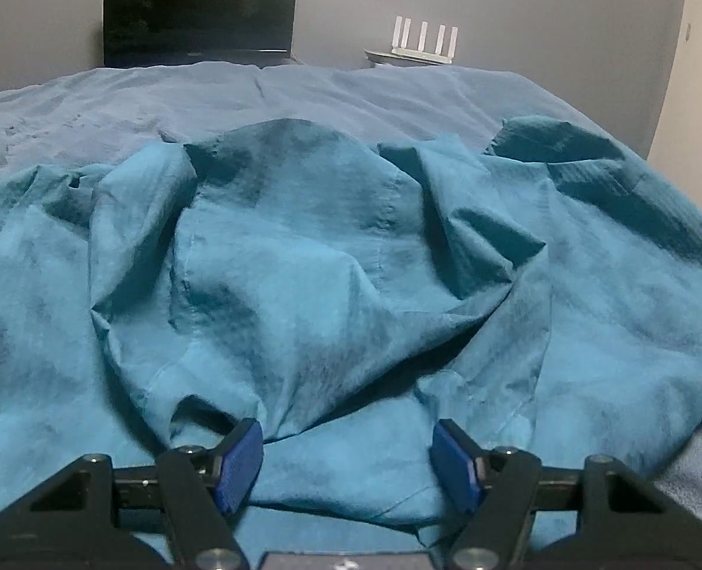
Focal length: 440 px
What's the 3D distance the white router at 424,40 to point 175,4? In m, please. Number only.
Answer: 1.230
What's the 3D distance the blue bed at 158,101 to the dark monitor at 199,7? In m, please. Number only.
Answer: 1.451
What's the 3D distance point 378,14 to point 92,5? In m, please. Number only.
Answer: 1.461
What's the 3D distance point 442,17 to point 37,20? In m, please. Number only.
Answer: 2.134
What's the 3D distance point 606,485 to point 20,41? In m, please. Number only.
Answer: 2.813
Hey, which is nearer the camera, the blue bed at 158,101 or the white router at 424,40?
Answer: blue bed
